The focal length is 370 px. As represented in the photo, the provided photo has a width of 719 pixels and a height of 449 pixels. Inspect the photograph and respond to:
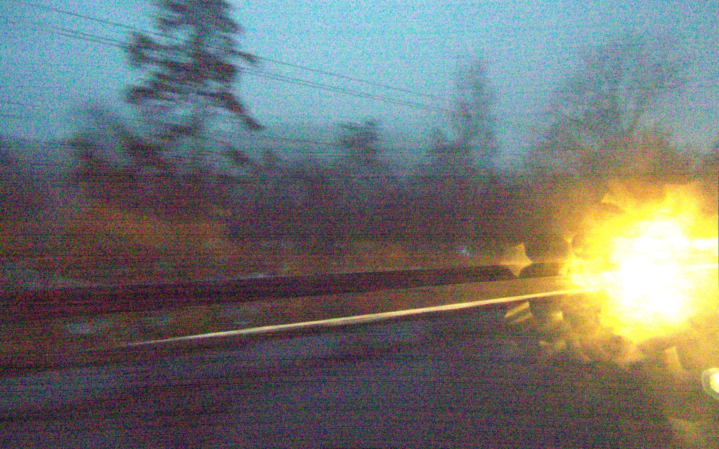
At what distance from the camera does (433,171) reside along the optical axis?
150ft

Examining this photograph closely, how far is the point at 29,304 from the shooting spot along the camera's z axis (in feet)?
51.9

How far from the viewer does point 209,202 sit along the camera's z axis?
3079cm

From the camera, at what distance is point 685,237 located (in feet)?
90.2

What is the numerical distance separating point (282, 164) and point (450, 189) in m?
28.0

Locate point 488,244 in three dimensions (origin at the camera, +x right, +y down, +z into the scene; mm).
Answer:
(10096, 1309, 29516)

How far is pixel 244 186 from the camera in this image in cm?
3299

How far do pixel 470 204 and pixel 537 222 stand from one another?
11.9 m

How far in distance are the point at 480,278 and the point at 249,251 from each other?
13801 millimetres

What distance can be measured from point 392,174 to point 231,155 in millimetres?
13416

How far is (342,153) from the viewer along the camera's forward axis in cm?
2885

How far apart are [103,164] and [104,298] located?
12485 mm

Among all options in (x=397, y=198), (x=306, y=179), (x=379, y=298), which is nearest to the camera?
(x=379, y=298)

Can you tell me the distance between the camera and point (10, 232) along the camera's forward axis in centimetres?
1415

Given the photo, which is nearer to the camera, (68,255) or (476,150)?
(68,255)

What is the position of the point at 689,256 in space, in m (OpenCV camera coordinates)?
(11.16, 0.97, 12.56)

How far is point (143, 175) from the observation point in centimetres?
2507

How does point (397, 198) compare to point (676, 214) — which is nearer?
point (397, 198)

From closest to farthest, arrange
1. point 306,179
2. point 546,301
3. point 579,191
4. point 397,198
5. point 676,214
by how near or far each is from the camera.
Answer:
1. point 546,301
2. point 579,191
3. point 397,198
4. point 306,179
5. point 676,214

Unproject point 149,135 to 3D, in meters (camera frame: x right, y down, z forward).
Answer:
(-14.08, -5.86, 24.43)

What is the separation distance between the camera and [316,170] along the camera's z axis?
30110 mm

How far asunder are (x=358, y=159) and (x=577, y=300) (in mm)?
21901
